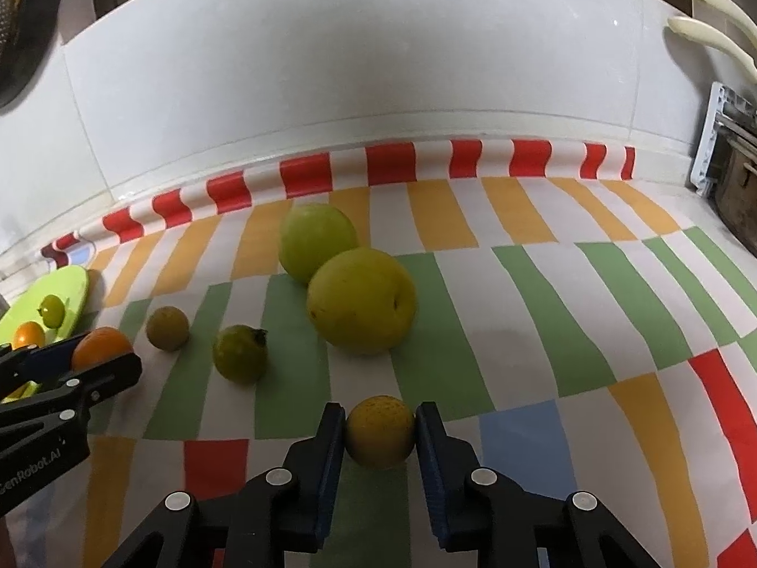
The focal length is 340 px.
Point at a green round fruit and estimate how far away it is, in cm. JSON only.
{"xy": [314, 233], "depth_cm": 18.5}
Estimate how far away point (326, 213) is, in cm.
18.9
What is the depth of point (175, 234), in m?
0.280
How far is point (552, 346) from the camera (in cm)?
16.1
